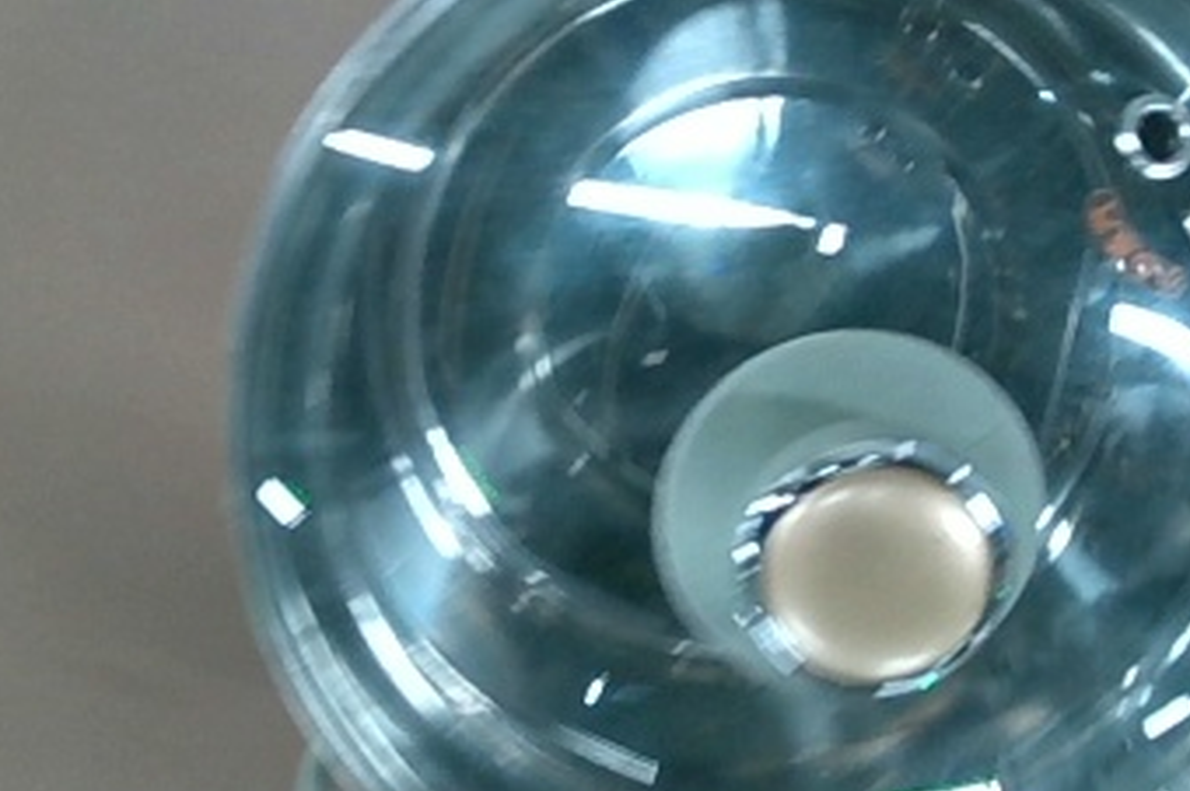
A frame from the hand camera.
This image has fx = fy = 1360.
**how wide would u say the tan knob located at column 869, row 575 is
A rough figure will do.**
About 0.04 m.

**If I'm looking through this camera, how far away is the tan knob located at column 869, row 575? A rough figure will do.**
About 0.22 m.

